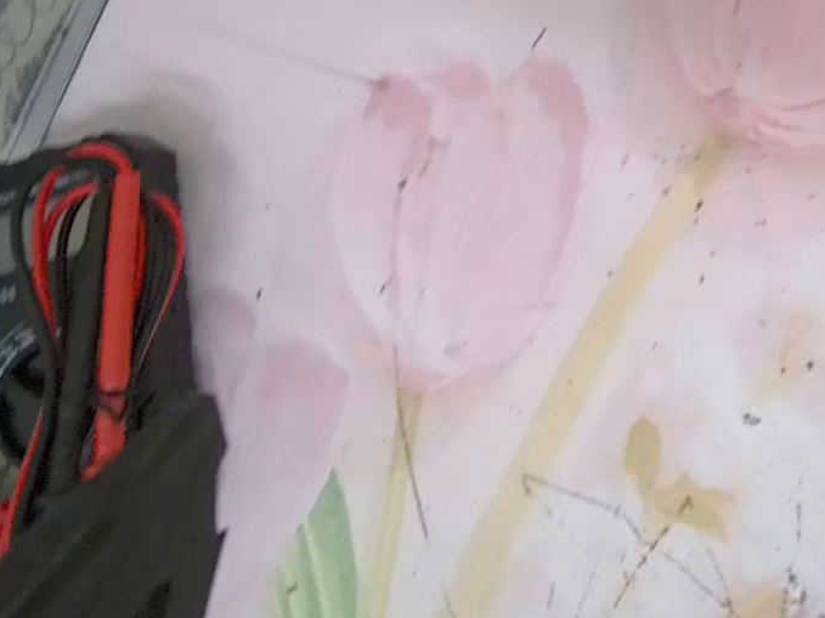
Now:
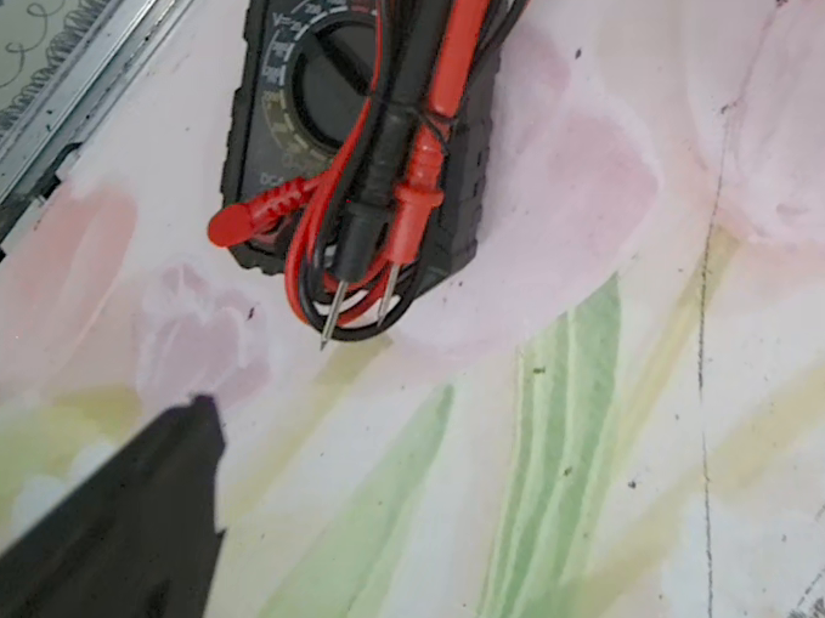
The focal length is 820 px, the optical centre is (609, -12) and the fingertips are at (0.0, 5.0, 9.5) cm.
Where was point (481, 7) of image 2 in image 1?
[131, 291]
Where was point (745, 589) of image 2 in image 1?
out of view
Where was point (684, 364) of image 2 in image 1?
[408, 522]
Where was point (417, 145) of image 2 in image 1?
[94, 425]
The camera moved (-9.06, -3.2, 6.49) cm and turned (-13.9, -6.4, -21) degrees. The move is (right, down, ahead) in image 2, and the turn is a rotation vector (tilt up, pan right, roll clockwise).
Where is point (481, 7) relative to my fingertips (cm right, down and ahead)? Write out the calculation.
In image 1: (131, 291)
Lens distortion: small
With the camera's turn undone = (131, 291) rotated by (13.9, 6.4, 21) degrees = (224, -82)
Disparity in x = 224 - 481 = -257 px
Pixels from centre = 224 - 609 = -385 px
Depth = (focal length × move right - pixels from centre × move ahead) / disparity = (820 × (-9.06) - (-385) × 6.49) / (-257) = (-7429.2 - (-2498.65)) / (-257) = -4930.55 / (-257) = 19.2 cm
Right of the camera = (x - centre x) × depth / focal length = (481 - 609) × 19.2 / 820 = -3.0 cm
Down from the camera = (y - centre y) × depth / focal length = (7 - (-12)) × 19.2 / 820 = 0.4 cm
Offset = (right, down, depth) - fingertips = (-3.0, 0.4, 19.2) - (0.0, 5.0, 9.5) = (-3.0, -4.6, 9.7) cm
Between the fingers? no
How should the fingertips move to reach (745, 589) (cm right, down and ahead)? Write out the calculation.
In image 1: out of view, so can't triangulate
Depth ≈ 21.0 cm
Right of the camera ≈ 3.5 cm
Down from the camera ≈ 14.5 cm
Offset = (right, down, depth) - fingertips = (3.5, 14.5, 21.0) - (0.0, 5.0, 9.5) = (3.5, 9.5, 11.5) cm
Between the fingers? no
